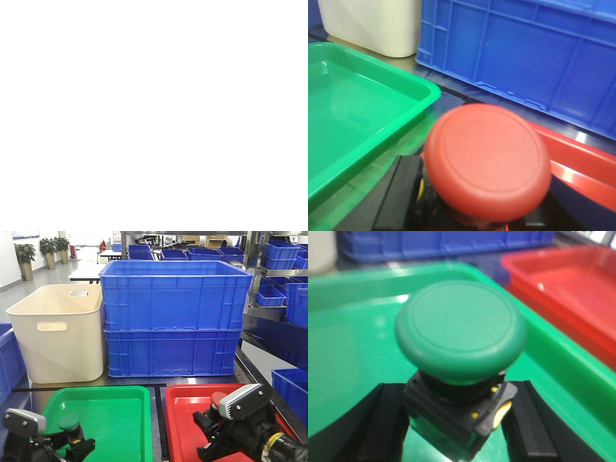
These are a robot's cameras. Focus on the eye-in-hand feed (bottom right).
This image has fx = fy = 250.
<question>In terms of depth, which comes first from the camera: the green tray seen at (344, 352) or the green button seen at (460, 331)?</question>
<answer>The green button.</answer>
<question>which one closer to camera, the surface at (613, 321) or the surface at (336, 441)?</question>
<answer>The surface at (336, 441).</answer>
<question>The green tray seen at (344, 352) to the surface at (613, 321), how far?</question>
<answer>~12.2 inches.</answer>
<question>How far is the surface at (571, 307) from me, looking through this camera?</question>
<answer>~10.1 inches.</answer>
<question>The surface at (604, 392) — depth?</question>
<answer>~7.4 inches.</answer>
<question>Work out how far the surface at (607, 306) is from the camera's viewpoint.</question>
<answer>~13.6 inches.</answer>
